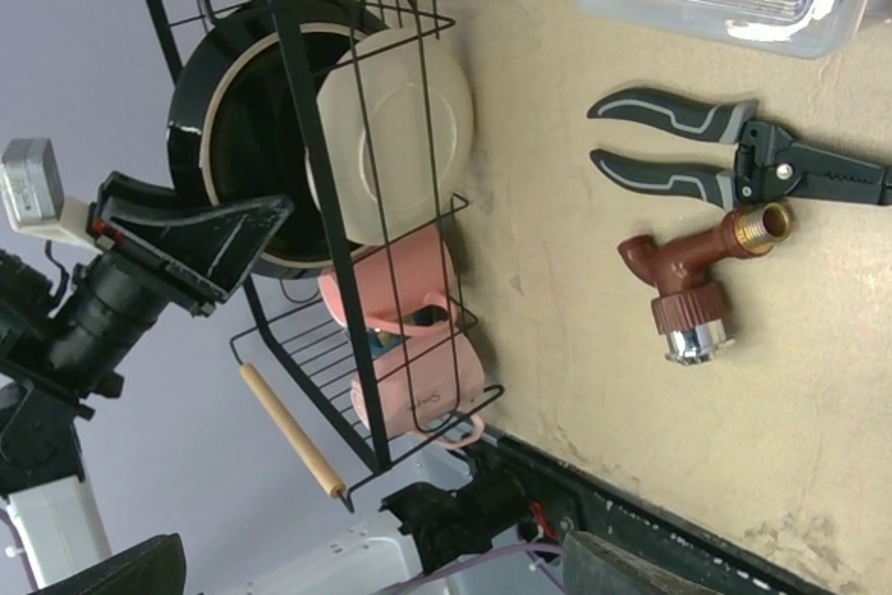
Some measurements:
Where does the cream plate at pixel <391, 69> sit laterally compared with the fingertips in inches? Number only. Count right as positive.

+0.6

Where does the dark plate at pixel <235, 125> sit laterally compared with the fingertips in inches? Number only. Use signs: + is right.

-3.5

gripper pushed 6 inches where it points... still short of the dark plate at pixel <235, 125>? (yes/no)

Yes.

